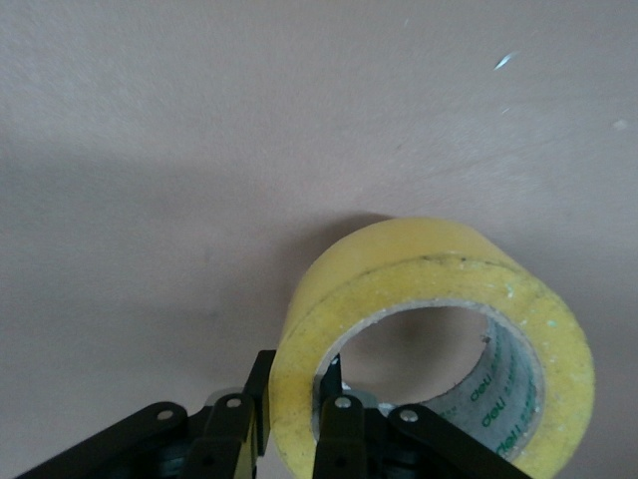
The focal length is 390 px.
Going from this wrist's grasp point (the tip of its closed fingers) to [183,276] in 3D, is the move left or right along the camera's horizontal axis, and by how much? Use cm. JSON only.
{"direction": "left", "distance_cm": 5.6}

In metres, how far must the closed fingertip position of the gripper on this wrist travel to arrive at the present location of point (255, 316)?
0.045

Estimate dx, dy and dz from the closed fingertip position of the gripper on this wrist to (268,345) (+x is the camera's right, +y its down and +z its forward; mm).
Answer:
(-17, -10, 33)

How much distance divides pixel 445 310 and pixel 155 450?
14.6 cm

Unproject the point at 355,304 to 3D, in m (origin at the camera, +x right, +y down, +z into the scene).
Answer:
(0.010, 0.019, 0.120)

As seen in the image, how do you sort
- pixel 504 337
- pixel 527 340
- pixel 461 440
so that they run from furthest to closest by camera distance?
pixel 504 337 → pixel 527 340 → pixel 461 440

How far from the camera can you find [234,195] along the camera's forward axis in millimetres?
181

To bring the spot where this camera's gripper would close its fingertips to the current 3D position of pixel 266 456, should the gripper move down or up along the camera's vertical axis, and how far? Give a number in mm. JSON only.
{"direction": "down", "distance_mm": 57}

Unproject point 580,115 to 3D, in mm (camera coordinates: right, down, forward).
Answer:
(127, -63, 189)

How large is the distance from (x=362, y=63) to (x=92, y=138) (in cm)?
12.6

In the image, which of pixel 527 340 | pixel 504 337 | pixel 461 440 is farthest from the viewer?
pixel 504 337

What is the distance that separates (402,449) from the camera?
4.16 inches

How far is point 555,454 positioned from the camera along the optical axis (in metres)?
0.134

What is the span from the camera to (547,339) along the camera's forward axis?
121mm

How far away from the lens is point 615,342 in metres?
0.215

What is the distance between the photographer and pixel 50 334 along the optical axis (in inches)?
7.25

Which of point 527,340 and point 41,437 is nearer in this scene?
point 527,340

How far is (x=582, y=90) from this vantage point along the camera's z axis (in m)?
0.187

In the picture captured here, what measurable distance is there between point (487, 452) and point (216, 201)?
0.471 feet

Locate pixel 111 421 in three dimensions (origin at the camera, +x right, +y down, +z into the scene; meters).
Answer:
(-0.108, 0.091, 0.196)

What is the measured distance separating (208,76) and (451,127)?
0.114 m

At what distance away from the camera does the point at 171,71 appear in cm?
16.8

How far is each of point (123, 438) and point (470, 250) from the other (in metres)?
0.112

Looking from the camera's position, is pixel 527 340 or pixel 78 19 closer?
pixel 527 340

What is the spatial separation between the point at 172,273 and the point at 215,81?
0.298ft

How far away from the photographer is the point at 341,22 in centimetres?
17.1

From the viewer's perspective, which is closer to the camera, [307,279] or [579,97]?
[307,279]
